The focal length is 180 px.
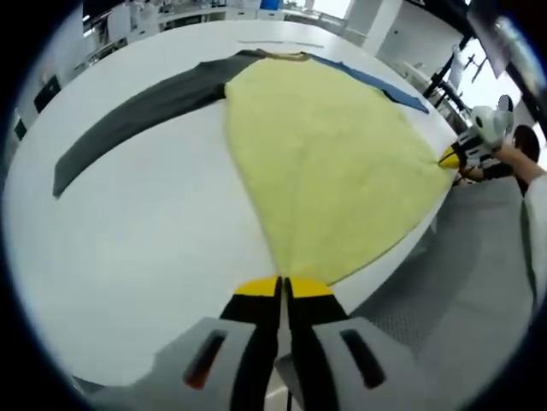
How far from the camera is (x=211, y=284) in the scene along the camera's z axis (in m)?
0.12

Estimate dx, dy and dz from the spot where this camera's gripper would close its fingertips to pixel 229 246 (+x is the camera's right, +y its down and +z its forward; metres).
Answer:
(-0.038, -0.015, 0.007)

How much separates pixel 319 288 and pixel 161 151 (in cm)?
18.8

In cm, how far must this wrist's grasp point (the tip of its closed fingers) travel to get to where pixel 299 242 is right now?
3.0

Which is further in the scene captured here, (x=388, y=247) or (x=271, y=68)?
(x=271, y=68)

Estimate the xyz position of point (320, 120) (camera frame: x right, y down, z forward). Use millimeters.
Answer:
(49, -103, 212)

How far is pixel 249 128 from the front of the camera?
7.11 inches

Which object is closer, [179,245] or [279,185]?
[179,245]

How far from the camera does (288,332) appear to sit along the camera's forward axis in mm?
111

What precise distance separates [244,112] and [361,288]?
0.22 meters

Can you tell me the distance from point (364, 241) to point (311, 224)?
56 mm

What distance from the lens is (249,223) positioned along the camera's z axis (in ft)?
0.47

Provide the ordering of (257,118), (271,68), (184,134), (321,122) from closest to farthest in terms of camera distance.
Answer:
(184,134)
(257,118)
(321,122)
(271,68)

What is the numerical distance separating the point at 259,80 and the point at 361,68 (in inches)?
15.69

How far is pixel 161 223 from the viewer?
0.12m

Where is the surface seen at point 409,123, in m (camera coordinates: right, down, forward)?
(0.285, -0.171, 0.301)

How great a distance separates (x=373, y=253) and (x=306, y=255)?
2.73 inches

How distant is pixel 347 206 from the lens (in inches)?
6.54

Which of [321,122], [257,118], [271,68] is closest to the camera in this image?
[257,118]

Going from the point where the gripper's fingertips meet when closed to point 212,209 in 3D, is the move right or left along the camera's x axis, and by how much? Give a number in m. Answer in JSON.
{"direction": "left", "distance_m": 0.055}

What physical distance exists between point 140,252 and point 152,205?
0.141 ft

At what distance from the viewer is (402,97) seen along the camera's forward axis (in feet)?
1.24

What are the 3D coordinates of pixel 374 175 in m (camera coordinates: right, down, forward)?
(0.110, -0.029, 0.193)

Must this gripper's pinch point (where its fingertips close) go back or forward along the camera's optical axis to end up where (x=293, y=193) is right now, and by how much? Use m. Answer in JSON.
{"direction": "forward", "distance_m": 0.035}

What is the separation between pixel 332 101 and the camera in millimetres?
242

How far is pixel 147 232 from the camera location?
11.9 centimetres

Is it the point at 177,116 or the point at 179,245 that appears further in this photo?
the point at 177,116
